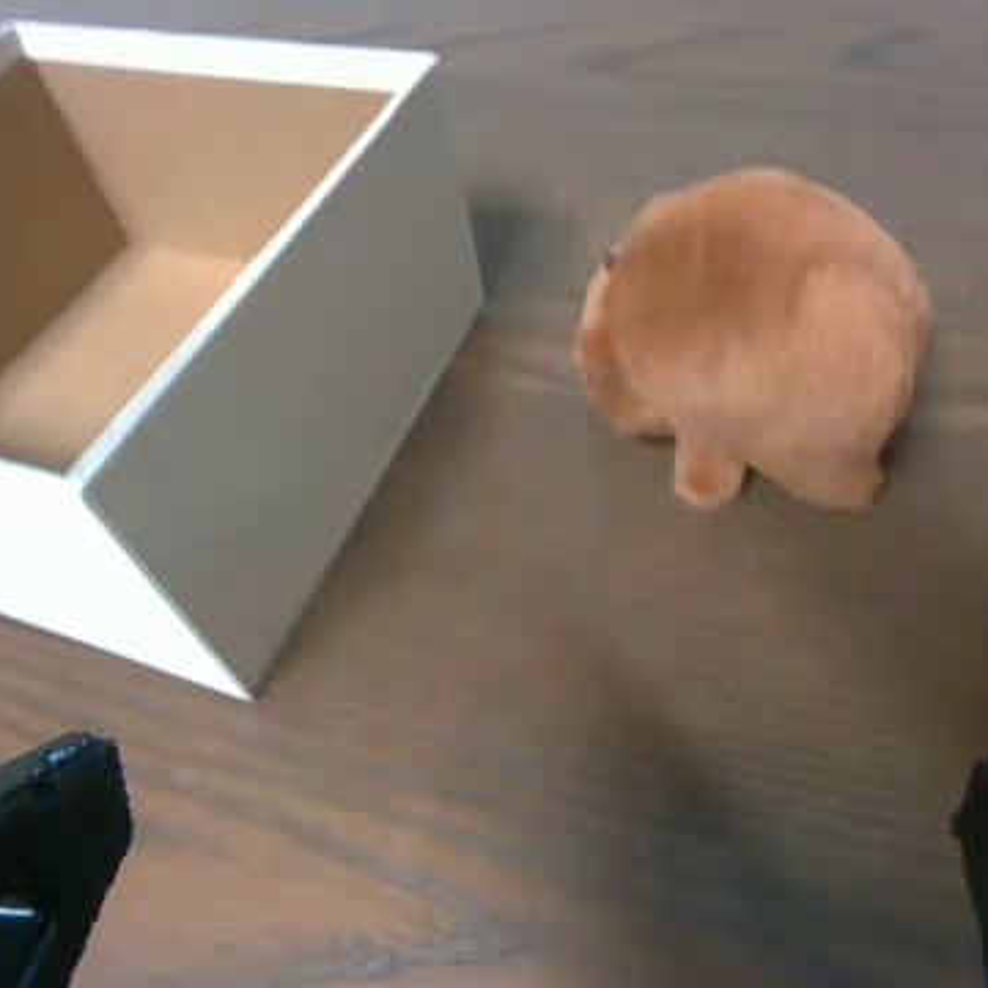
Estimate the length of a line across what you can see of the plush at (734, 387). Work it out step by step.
True span ≈ 10.3 cm
Edges: (695, 507), (804, 178)
Span in pixels = sqrt((804 - 695)^2 + (507 - 178)^2) = 347 px
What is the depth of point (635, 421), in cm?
29.4
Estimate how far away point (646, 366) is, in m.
0.257
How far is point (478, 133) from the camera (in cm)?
44.4
